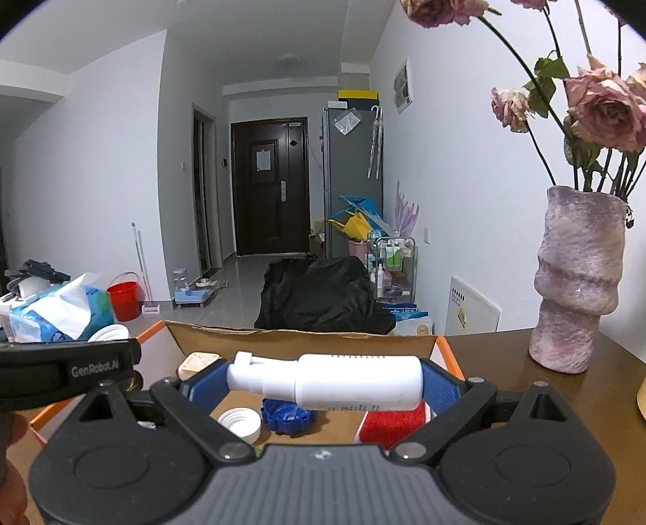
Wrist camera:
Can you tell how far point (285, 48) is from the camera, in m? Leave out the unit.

2.575

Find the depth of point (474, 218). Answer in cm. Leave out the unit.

106.0

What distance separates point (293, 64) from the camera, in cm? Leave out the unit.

306.4

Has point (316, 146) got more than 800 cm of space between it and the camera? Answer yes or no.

no

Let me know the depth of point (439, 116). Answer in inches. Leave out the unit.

49.2

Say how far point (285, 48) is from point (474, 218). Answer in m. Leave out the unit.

3.090

